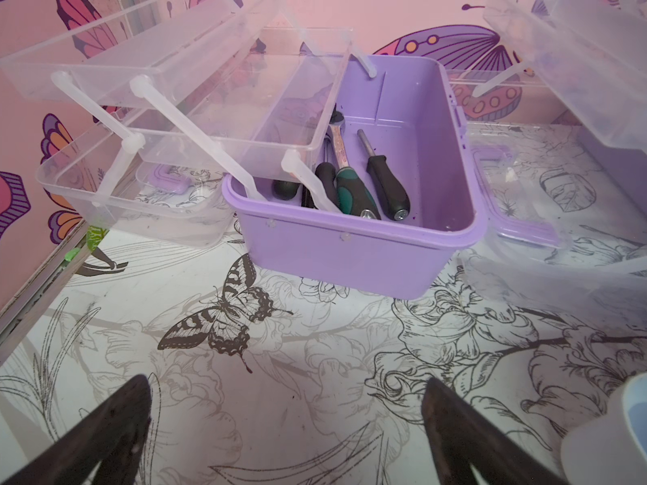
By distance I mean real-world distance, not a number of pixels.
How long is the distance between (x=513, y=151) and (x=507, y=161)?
0.031 meters

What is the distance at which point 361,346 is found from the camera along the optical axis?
7.39 inches

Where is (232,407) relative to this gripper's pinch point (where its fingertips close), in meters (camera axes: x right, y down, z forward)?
(-0.041, 0.043, 0.062)

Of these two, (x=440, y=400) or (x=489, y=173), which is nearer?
(x=440, y=400)

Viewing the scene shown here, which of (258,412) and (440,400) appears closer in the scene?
(440,400)

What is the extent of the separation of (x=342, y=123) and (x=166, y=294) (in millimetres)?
268

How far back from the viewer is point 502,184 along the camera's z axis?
0.305 meters

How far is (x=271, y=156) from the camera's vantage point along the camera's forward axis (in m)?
0.157

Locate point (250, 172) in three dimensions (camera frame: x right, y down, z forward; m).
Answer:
(-0.047, -0.042, 0.168)

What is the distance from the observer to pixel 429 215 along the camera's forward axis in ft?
0.784

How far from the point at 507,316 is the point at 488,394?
59 millimetres

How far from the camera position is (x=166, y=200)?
0.881ft

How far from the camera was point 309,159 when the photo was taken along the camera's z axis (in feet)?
0.524

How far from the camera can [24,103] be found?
0.725ft

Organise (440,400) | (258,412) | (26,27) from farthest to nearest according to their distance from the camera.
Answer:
(26,27)
(258,412)
(440,400)

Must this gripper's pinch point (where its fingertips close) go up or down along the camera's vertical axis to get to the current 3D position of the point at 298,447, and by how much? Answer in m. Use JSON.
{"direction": "down", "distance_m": 0.056}

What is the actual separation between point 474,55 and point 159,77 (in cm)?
38.8

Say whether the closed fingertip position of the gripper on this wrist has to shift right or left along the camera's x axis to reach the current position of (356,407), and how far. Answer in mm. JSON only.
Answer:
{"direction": "right", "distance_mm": 31}

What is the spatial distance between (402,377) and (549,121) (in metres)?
0.398

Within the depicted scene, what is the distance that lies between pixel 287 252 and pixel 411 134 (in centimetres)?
24.7

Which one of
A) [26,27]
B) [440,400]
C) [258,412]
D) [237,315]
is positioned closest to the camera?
[440,400]

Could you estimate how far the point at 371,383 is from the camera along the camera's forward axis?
6.85 inches

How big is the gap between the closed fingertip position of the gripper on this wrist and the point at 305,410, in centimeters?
7.9

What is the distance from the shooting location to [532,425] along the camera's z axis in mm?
169

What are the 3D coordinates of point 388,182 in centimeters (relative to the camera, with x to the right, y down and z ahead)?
(5.9, -5.4, 26.8)

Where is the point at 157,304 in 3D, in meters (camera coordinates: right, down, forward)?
(-0.128, 0.044, 0.194)

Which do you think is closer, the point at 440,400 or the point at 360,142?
the point at 440,400
